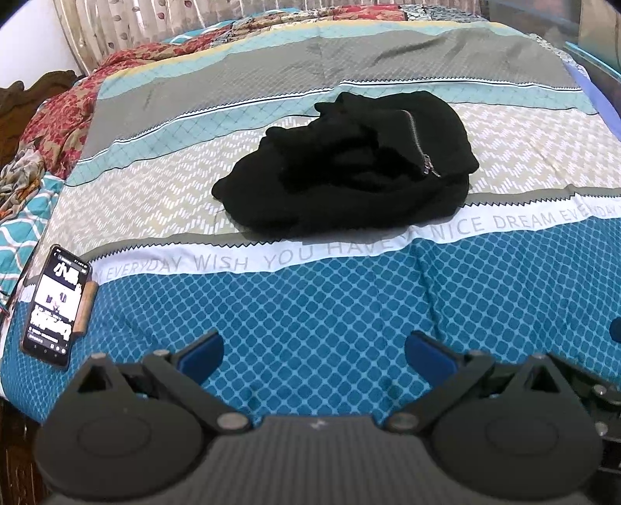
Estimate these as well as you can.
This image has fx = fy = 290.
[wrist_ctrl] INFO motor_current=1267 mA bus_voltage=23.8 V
Report the depth value at pixel (433, 378). I need it in mm. Reply in plain English. Answer: 107 mm.
Camera-to-pixel (257, 173) range in mm? Reply in plain English. Answer: 295 mm.
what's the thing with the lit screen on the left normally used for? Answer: calls, messages and browsing apps
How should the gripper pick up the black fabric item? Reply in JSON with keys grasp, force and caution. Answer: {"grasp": "pinch a raised fold near the middle", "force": "light to moderate", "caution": "keep the fingers off the metal zip and lift slowly so the cloth doesn't drag"}
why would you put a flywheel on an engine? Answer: It stores rotational energy and smooths out the speed between power strokes.
Depth of the silver zipper at (417, 143) minus depth of the striped bedspread at (310, 310) in mm? Reply in plain English. Answer: 52 mm.
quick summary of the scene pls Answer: The gripper is facing a bed covered with a patterned spread in blue, grey and white bands. A bunched-up black garment lies in the middle and a phone with its screen on is near the left edge. There's more patterned fabric and a curtain towards the back.
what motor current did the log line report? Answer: The motor current was 1267 mA.
